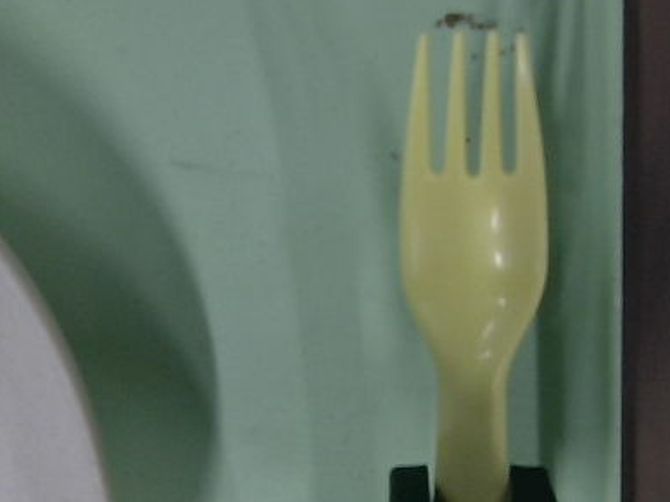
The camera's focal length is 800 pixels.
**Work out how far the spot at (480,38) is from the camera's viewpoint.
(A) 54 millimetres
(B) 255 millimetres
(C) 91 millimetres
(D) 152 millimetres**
D

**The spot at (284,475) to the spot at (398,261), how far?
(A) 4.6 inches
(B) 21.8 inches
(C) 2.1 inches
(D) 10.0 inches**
C

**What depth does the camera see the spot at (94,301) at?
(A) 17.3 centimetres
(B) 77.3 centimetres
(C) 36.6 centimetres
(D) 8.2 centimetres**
A

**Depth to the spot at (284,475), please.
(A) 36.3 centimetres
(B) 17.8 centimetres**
B

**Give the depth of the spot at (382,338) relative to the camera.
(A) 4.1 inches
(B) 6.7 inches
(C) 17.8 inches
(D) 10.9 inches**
B

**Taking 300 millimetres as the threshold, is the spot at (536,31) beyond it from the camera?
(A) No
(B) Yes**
A

